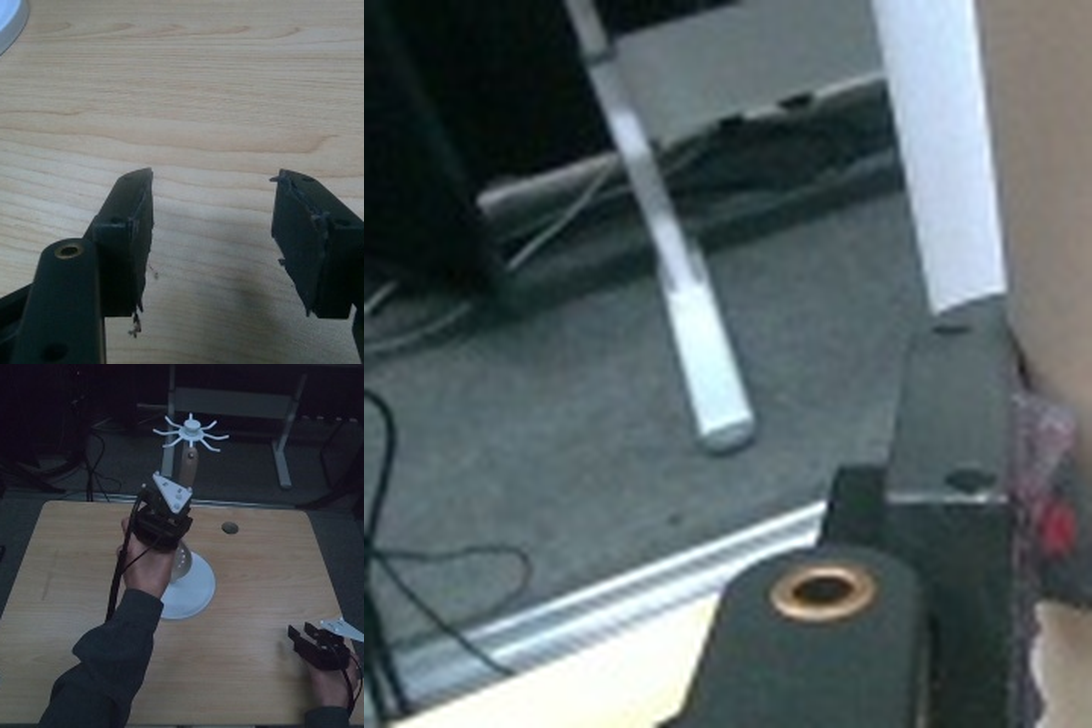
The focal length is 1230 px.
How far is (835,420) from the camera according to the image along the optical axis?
5.026 ft

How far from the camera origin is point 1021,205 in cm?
8.2

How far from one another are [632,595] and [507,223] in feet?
2.918

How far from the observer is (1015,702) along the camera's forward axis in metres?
0.079

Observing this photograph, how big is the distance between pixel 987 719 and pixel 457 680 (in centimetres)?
136.4

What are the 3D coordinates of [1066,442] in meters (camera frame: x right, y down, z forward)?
(0.026, 0.006, 0.091)

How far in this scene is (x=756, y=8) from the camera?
164.7 cm

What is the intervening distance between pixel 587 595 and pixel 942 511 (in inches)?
53.92

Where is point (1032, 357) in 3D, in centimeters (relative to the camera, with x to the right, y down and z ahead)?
(2.3, 0.0, 9.1)

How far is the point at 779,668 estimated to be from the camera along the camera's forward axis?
0.220 feet

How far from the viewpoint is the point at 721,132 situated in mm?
2210

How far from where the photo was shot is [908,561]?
0.078 metres

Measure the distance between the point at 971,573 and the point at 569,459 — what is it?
156.0 cm

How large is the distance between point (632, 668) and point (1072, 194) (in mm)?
458

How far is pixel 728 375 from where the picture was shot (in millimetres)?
1588

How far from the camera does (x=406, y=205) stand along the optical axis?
6.352 ft

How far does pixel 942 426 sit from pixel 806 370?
5.077 ft

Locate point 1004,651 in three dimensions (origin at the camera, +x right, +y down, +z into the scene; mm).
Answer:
(18, 19, 78)
